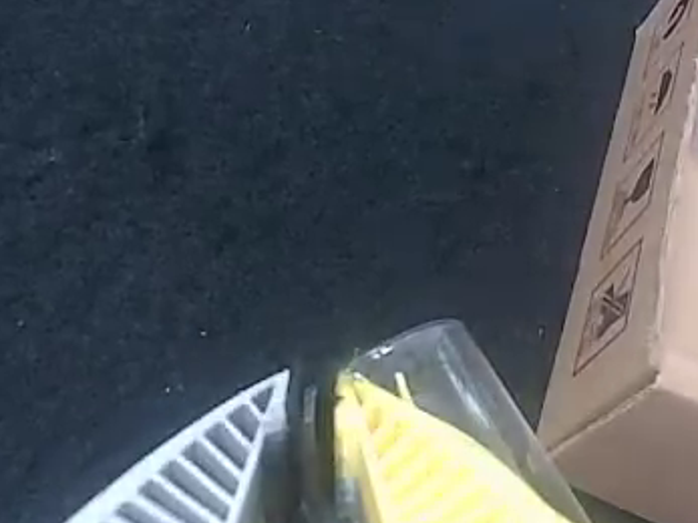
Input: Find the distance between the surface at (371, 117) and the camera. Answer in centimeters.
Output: ~24.2 centimeters
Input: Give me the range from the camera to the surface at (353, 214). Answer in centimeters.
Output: ~22.3 centimeters
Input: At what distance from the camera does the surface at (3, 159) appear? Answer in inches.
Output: ~8.2 inches
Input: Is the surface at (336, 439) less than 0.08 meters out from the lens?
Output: No
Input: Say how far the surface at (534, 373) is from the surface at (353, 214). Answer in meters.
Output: ~0.058 meters
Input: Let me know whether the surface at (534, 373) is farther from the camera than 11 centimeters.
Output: Yes
